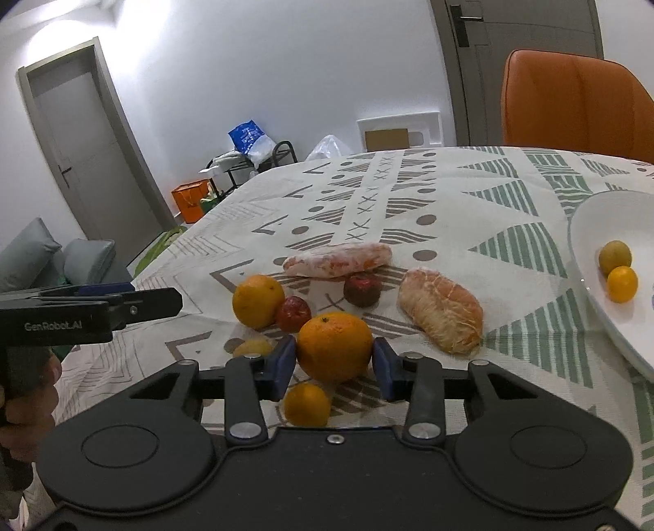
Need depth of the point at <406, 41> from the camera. around 1178 mm
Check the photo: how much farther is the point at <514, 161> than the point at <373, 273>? around 92 mm
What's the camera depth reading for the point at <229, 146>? around 1966 mm
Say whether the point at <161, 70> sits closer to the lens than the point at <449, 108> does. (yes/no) no
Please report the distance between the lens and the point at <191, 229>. around 419 mm
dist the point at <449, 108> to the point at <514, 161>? around 1281 mm
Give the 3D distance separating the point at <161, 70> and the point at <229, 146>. around 915 mm
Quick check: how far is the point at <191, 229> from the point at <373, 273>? around 316 mm
